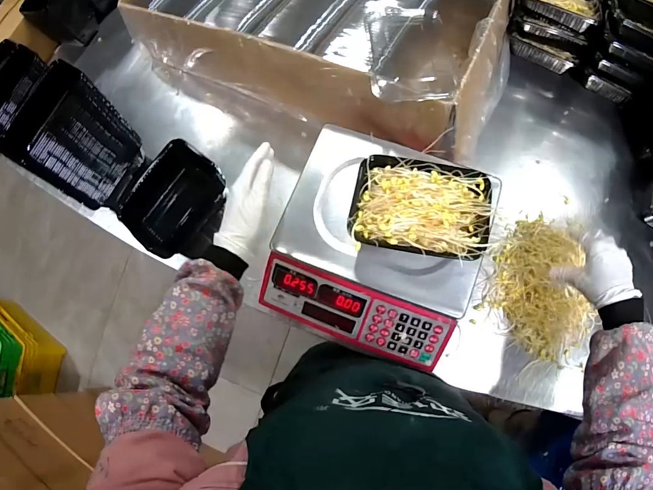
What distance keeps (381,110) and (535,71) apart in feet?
1.48

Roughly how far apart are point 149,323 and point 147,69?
0.72 m

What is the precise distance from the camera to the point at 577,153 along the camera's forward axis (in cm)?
65.9

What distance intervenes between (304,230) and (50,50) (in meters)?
1.07

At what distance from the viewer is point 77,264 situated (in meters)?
1.57

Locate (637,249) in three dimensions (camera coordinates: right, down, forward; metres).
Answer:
(0.618, 0.031, 0.583)

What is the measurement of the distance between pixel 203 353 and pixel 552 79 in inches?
33.92

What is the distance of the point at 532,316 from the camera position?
581 mm

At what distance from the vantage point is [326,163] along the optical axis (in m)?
0.57

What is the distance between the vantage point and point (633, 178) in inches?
24.49

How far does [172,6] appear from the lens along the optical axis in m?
0.62

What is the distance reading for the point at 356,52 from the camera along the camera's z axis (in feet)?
1.75

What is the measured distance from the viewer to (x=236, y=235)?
429mm

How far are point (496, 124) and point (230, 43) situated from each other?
53.5cm

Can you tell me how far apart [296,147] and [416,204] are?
345 mm

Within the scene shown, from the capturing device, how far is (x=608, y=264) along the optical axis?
1.249ft

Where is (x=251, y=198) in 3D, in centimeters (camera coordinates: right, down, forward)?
(-8.7, -5.3, 43.6)

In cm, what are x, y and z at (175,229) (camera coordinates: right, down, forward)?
(-27.4, -2.3, 66.2)
